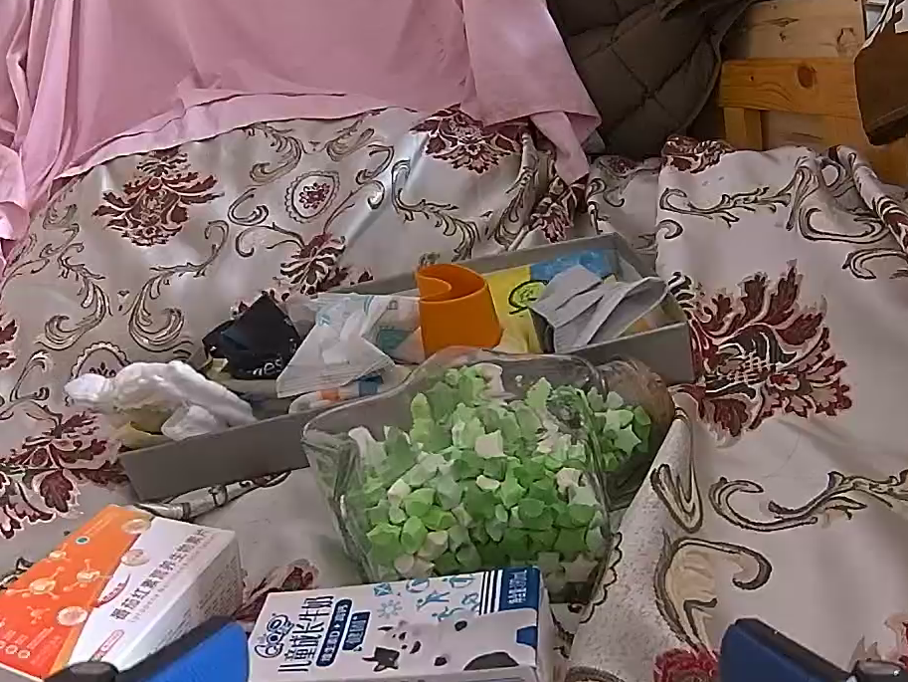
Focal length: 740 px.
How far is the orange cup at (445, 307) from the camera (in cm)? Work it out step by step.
True size ~ 4.3 cm
Edge pixels: (418, 311), (493, 302)
Size in pixels = sqrt((493 - 418)**2 + (311 - 302)**2) = 76 px
Distance from the camera = focal length * true size / size in pixels = 740 * 4.3 / 76 = 41.9 cm
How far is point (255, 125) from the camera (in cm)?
79.0
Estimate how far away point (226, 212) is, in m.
0.710
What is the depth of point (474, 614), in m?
0.250
